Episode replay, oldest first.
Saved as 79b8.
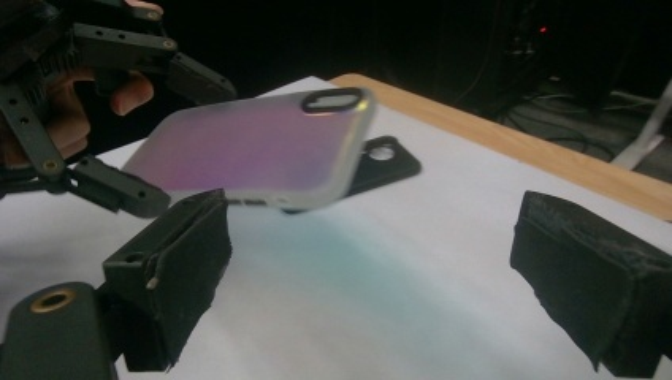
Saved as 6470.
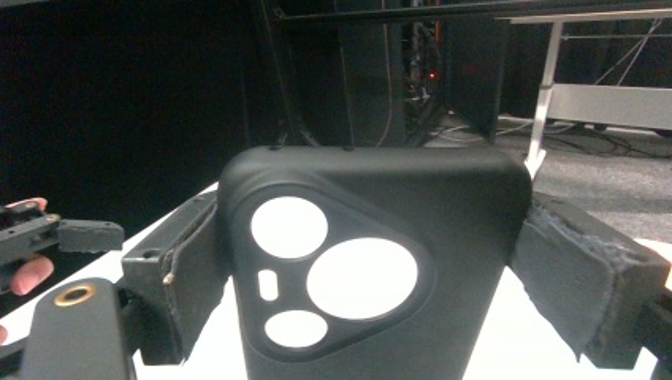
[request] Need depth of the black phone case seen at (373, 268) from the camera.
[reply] Measured from the camera, the black phone case seen at (373, 268) is 0.087 m away.
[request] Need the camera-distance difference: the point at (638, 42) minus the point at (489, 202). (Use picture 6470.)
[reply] The point at (638, 42) sits deeper in the scene than the point at (489, 202), by 1.287 m.
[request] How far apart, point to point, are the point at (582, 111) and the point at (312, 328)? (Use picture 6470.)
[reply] In the real scene, the point at (582, 111) and the point at (312, 328) are separated by 1.723 m, point to point.
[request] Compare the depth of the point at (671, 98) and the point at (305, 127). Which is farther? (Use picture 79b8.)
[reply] Seen from the camera, of the point at (671, 98) and the point at (305, 127) the further one is the point at (671, 98).
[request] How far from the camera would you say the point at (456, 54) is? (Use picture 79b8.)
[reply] Looking through the camera, the point at (456, 54) is about 1.423 m away.
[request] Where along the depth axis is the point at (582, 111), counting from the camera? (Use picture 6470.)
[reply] Looking through the camera, the point at (582, 111) is about 1.423 m away.
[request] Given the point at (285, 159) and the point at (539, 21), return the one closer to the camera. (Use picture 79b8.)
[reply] Depth-wise, of the point at (285, 159) and the point at (539, 21), the nearer is the point at (285, 159).
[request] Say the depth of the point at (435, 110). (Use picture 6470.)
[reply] The scene depth at the point at (435, 110) is 2.022 m.
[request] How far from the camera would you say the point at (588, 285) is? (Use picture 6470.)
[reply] Looking through the camera, the point at (588, 285) is about 0.068 m away.
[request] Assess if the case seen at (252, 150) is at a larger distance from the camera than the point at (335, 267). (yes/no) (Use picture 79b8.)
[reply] No
